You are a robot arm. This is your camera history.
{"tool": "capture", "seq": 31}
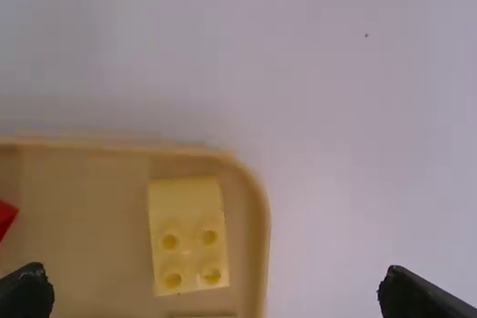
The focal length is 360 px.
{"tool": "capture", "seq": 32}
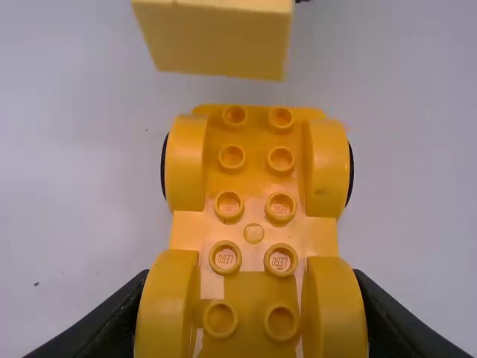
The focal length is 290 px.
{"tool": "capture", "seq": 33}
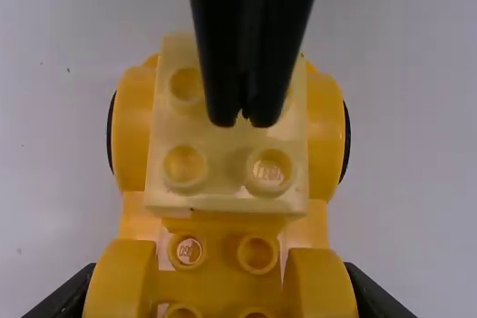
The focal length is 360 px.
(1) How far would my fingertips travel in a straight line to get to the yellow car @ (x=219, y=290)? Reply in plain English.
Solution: roughly 0.017 m
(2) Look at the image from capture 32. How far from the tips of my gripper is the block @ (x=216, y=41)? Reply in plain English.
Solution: About 0.073 m straight-line.
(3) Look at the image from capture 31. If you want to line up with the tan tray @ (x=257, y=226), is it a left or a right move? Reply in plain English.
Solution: I'd say right.
